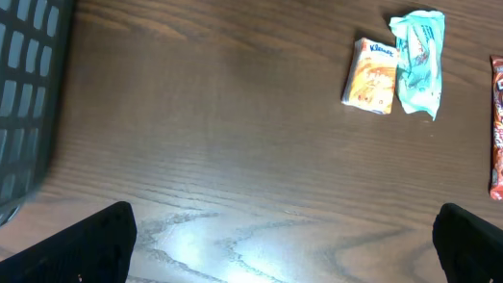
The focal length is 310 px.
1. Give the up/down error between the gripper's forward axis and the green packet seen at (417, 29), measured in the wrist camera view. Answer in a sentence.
The up/down move of the end effector in its own frame that lines it up with the green packet is 0.003 metres up.
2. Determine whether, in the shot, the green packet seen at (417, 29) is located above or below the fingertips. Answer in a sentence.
The green packet seen at (417, 29) appears above the fingertips in the shot.
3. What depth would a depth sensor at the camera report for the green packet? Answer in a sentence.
Seen from the camera, the green packet lies at a depth of 0.336 metres.
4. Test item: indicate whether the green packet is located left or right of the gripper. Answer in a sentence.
From the hand's current position, the green packet is to the right.
